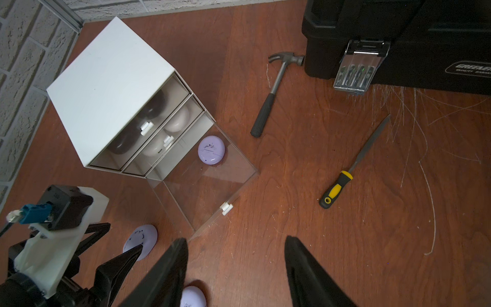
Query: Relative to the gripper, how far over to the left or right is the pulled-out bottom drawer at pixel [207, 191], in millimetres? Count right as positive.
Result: -57
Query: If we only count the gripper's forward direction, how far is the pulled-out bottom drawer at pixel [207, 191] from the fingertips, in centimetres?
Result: 18.4
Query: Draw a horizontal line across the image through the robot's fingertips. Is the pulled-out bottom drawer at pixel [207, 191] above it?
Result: yes
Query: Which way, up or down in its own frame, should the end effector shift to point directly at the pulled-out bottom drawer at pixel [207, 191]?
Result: down
